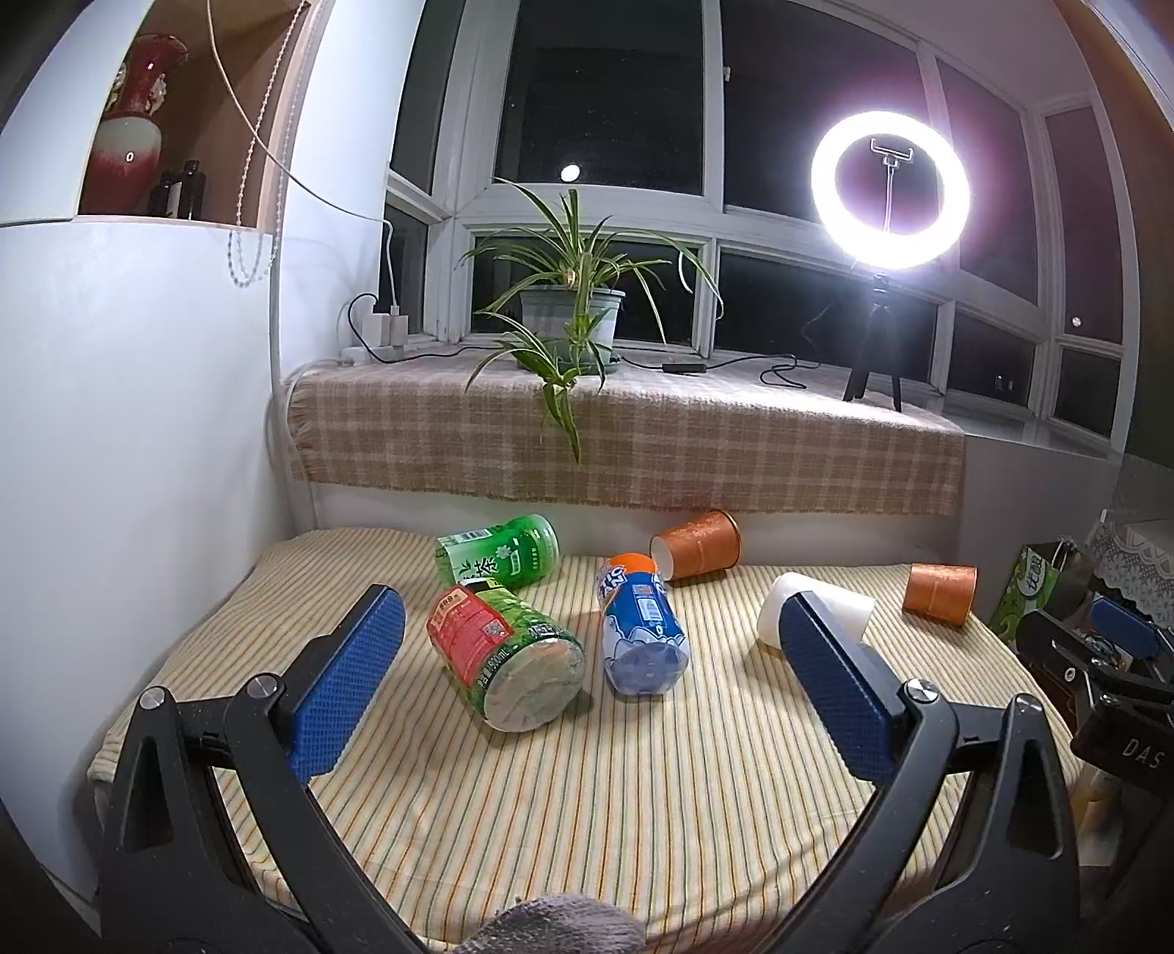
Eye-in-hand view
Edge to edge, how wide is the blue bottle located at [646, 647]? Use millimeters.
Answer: approximately 56 mm
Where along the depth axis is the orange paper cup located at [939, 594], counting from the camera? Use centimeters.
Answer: approximately 36.8 cm
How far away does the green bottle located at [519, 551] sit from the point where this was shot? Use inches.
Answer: approximately 17.0 in
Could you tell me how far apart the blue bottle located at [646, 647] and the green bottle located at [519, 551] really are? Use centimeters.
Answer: approximately 17.8 cm
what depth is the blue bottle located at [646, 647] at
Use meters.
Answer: approximately 0.296 m
